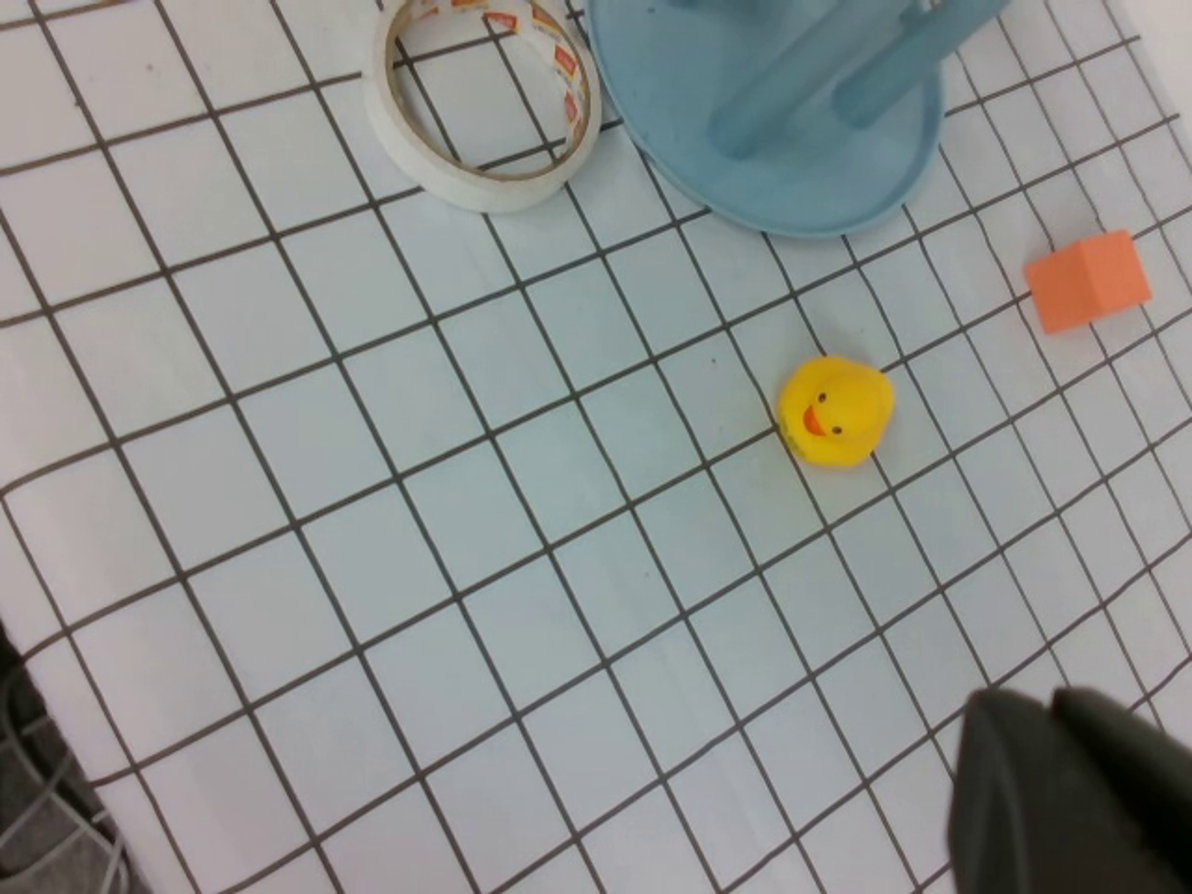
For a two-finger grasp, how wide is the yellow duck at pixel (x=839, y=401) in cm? 4.3 cm.
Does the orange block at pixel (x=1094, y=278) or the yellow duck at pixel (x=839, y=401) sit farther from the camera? The orange block.
